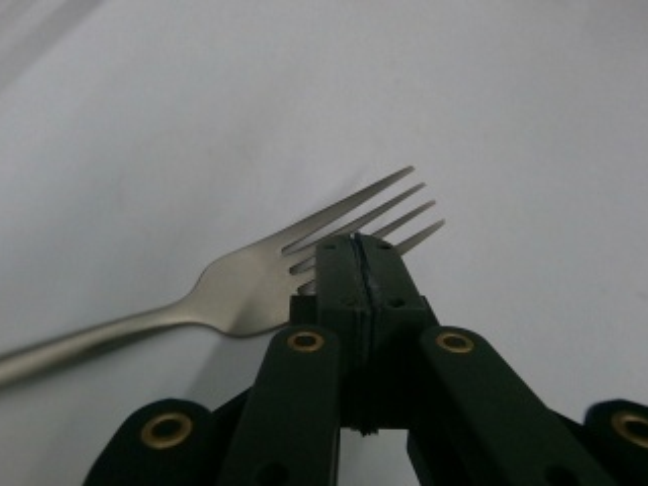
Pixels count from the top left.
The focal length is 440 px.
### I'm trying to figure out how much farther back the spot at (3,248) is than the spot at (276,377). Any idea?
About 4.9 centimeters.

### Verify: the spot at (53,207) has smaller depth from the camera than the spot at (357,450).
No.

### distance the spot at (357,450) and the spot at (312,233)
About 5.7 centimeters.

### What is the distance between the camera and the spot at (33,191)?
About 11.7 centimeters.

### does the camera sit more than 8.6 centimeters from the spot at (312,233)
Yes.

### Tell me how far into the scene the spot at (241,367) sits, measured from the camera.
About 10.8 centimeters.

